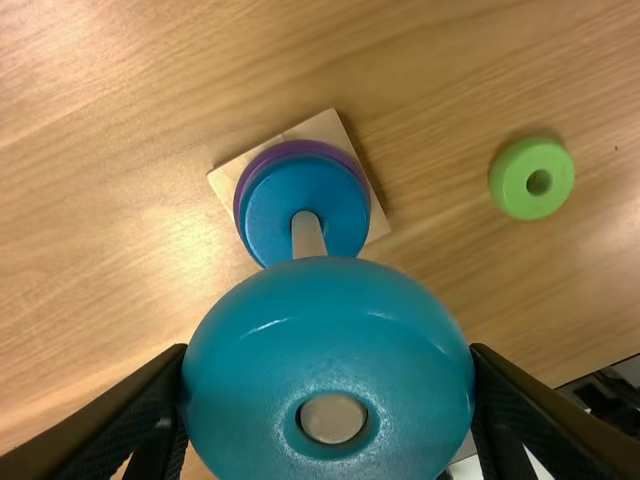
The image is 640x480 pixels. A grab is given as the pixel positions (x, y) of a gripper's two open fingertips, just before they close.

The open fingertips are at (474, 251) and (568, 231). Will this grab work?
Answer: No

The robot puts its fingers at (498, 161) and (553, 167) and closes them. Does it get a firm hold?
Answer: No

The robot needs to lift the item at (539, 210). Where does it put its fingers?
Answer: [[501, 228], [547, 121]]

